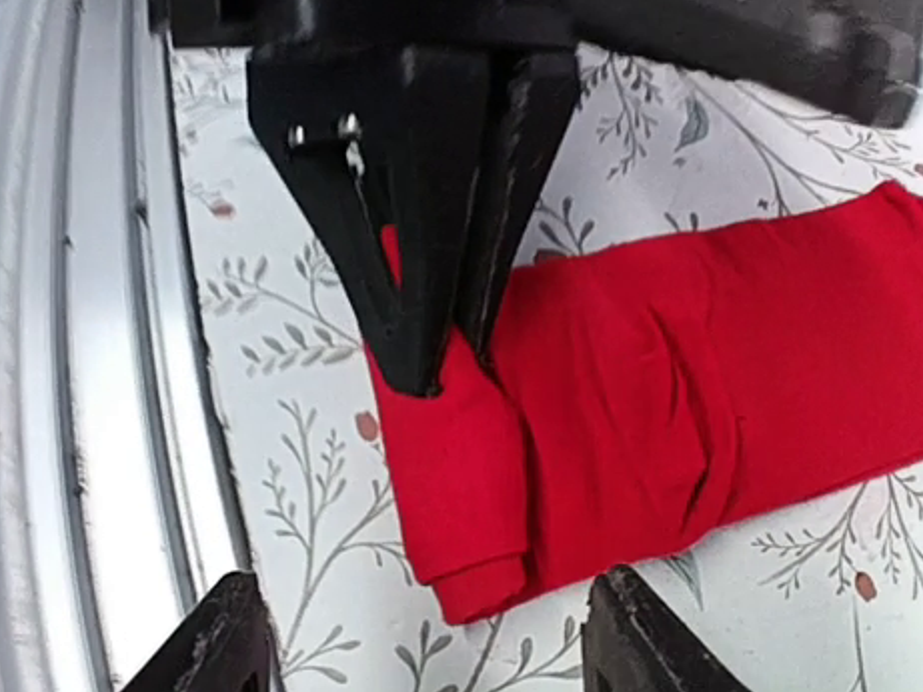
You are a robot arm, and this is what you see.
Hey, is the hand aimed at the socks at <715, 379> to within about 2 inches? (yes/no)
no
Tell me whether the jaws would still fall short of the socks at <715, 379> once pushed 5 inches along their axis. (yes/no)
no
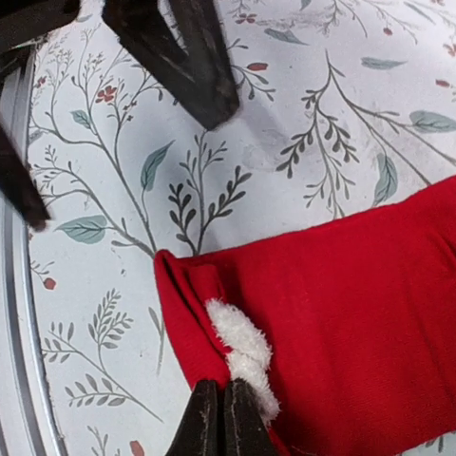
Hey, is the hand aimed at the socks at <406, 285> to within about 1.3 inches? (yes/no)
no
